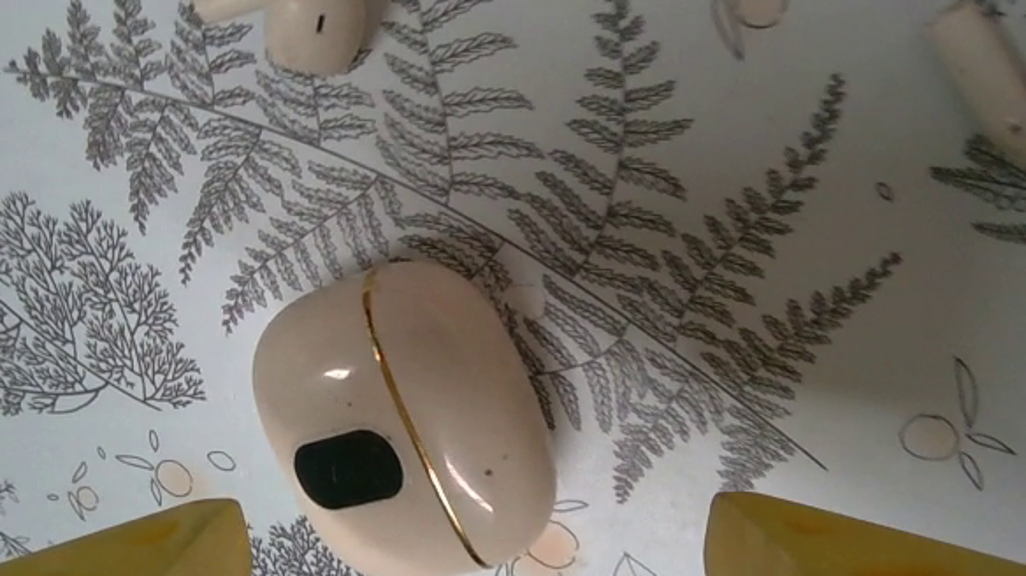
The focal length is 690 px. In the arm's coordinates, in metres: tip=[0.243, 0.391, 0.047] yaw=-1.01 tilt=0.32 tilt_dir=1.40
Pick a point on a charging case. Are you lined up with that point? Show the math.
Charging case: pixel (403, 415)
Going straight down, the gripper lands at: (495, 482)
Offset right in the image ~ -0.013 m
Offset up in the image ~ 0.011 m
Image right, in the arm's axes = (cos(yaw), sin(yaw)) = (cos(-1.01), sin(-1.01)) = (0.532, -0.847)
Image up, in the arm's axes = (-sin(yaw), cos(yaw)) = (0.847, 0.532)
Move = offset right * image right + offset up * image up = -0.013 * (0.532, -0.847) + 0.011 * (0.847, 0.532) = (0.002, 0.017) m
New position = tip + move = (0.243, 0.391) + (0.002, 0.017) = (0.245, 0.408) m
Length of the move = sqrt(0.002**2 + 0.017**2) = 0.017 m
Lined up (within 0.02 m)? 0.017 < 0.02, so yes
